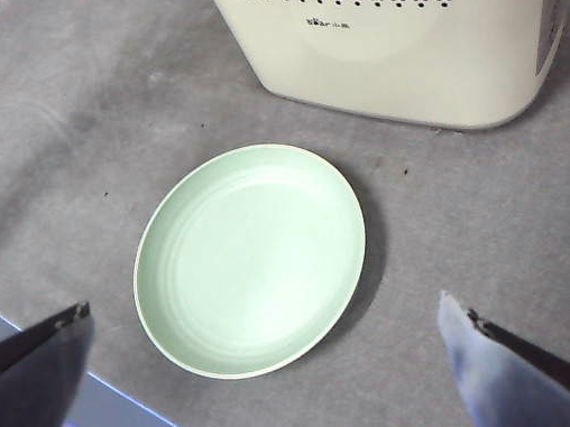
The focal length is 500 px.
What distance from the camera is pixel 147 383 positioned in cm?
40.5

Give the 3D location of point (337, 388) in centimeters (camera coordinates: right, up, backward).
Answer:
(3.6, -12.3, -35.4)

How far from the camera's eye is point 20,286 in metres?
0.498

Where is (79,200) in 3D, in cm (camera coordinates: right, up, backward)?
(-21.5, 1.4, -52.5)

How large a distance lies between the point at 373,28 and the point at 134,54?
36.9 centimetres

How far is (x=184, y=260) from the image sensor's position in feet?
1.413

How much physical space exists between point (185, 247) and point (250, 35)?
18.3cm

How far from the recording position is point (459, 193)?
0.388 meters

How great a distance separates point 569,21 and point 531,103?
0.099 m

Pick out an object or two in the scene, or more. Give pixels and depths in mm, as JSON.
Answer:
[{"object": "plate", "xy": [249, 259], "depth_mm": 415}]

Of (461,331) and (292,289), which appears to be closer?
(461,331)

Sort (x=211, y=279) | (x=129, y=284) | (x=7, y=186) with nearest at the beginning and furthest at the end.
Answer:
(x=211, y=279) < (x=129, y=284) < (x=7, y=186)

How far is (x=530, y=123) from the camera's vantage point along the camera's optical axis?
39.4cm

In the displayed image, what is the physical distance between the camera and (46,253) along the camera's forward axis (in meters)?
0.506

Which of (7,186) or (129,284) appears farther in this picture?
(7,186)

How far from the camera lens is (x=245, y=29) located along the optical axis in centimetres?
39.9

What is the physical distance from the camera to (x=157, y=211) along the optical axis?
0.445 metres

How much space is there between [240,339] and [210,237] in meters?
0.095
